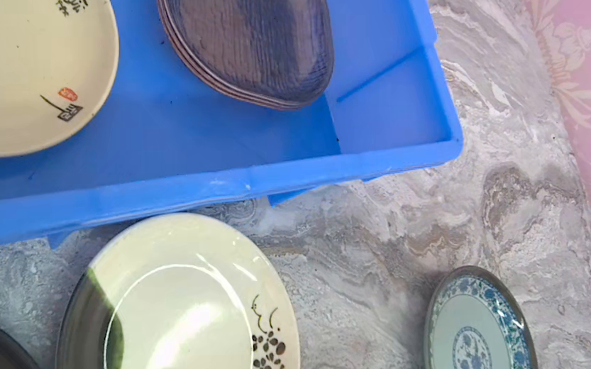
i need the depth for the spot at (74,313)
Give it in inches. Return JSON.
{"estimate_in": 9}
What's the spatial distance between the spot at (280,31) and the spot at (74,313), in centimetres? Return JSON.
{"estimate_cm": 24}
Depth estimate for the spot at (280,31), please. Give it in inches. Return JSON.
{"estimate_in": 14}
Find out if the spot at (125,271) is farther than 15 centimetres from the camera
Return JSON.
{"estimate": true}
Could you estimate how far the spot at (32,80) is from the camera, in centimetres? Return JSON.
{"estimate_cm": 25}
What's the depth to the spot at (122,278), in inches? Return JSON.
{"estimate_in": 10}
